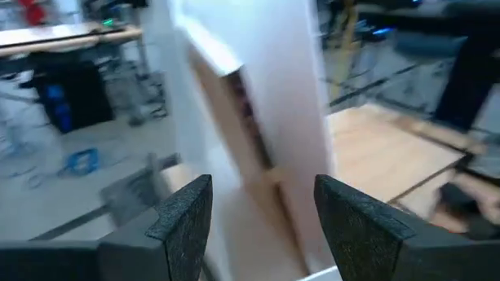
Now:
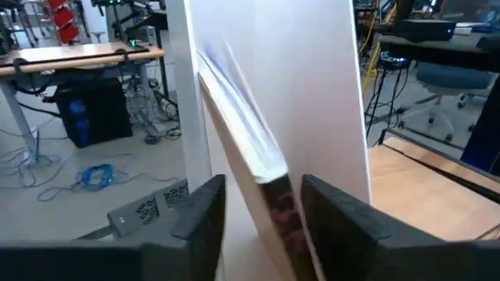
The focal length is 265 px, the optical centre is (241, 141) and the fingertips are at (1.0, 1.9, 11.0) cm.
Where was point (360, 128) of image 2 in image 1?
[314, 81]
